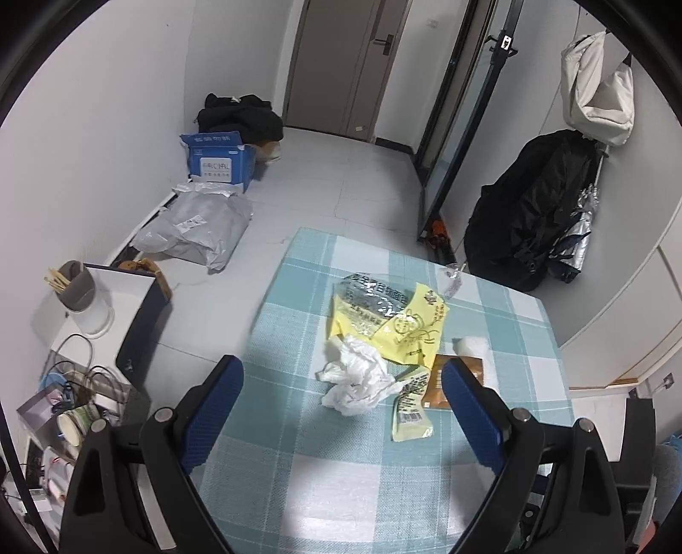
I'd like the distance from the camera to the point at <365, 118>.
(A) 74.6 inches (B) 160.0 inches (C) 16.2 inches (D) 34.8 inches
(A) 74.6 inches
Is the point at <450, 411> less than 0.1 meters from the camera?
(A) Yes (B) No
(B) No
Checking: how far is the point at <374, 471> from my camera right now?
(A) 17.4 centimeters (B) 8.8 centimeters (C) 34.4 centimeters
(A) 17.4 centimeters
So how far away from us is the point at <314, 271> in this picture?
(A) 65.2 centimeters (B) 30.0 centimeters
(B) 30.0 centimeters
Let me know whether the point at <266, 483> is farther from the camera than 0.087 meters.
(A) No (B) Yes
(B) Yes
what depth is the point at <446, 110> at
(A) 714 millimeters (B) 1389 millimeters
(B) 1389 millimeters
